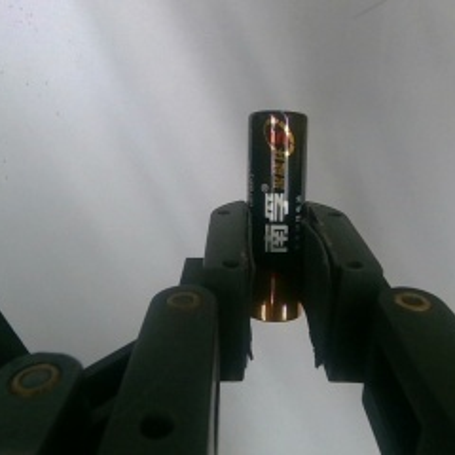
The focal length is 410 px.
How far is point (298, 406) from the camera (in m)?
0.214
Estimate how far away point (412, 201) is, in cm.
19.8
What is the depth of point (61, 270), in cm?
19.4
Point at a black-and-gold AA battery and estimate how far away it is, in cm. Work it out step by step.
Pixel: (277, 127)
Edge pixels: (277, 110), (277, 319)
Apparent size = 319 - 110 = 209 px
Real size: about 5.3 cm
Depth = focal length * real size / apparent size = 410 * 5.3 / 209 = 10.4 cm
